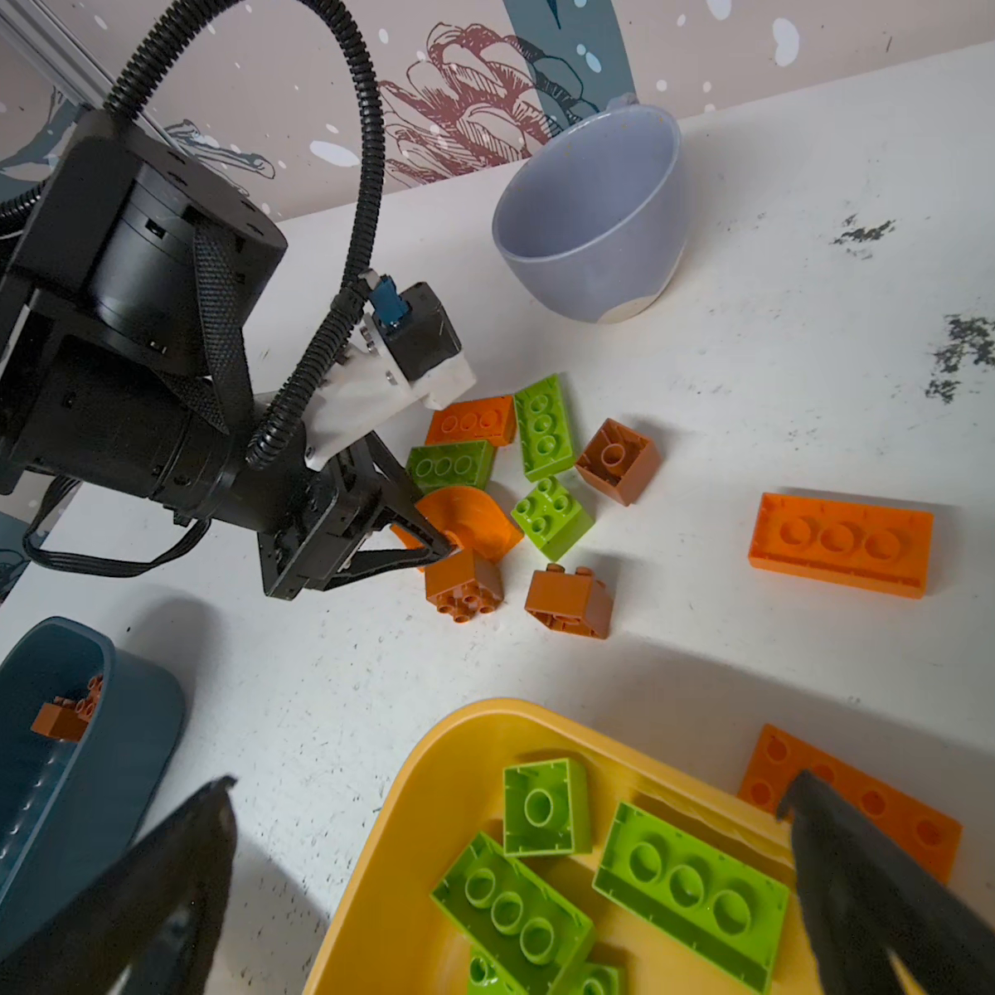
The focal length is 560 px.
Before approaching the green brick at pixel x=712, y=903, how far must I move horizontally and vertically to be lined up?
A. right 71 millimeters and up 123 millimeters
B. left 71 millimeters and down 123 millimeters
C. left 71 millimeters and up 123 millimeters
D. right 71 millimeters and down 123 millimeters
D
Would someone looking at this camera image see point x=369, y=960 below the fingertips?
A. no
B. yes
B
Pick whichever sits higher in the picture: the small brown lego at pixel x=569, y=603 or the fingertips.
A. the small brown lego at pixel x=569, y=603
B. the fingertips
A
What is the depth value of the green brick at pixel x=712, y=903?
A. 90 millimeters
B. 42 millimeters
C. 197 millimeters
C
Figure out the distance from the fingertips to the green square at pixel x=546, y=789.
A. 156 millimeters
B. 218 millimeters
A
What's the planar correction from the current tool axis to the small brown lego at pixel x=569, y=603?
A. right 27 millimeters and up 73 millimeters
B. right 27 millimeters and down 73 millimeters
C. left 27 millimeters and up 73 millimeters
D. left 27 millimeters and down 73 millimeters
B
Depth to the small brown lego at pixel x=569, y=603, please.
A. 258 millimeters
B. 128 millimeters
A
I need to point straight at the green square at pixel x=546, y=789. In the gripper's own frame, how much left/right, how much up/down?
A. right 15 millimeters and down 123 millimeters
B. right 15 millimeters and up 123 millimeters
A
